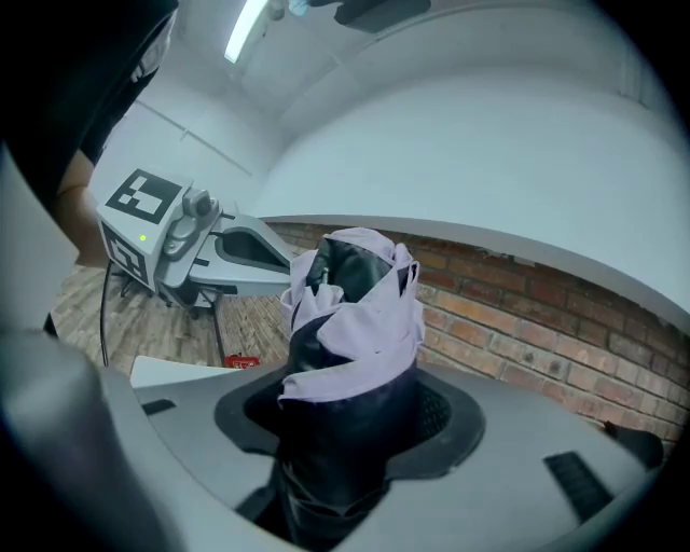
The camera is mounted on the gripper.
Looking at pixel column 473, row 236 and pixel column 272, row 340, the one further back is pixel column 272, row 340.
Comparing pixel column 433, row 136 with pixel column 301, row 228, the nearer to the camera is pixel column 433, row 136.
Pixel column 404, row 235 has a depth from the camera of 58 cm.
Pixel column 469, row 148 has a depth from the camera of 37 cm.
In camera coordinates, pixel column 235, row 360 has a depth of 74 cm.
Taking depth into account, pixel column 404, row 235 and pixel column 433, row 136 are 42 cm apart.
